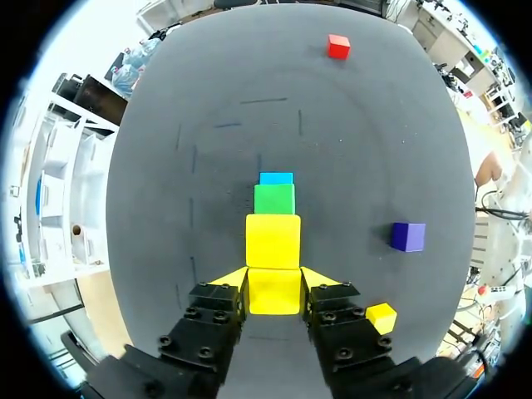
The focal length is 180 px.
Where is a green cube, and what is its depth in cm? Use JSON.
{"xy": [274, 200], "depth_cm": 12.4}
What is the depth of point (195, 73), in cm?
21.2
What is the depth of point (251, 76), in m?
0.200
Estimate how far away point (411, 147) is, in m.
0.173
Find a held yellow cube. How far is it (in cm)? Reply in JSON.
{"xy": [274, 291], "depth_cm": 9.2}
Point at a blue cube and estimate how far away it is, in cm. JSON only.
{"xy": [276, 179], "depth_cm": 15.6}
